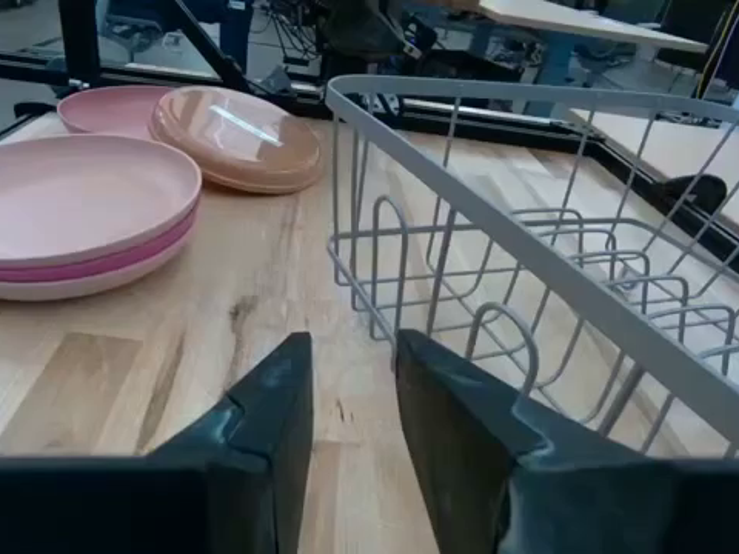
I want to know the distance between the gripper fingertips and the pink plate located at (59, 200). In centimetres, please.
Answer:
34.4 cm
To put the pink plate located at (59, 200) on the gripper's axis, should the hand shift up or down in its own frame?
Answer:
down
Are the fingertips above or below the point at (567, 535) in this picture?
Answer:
above
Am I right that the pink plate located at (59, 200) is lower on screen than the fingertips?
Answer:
no
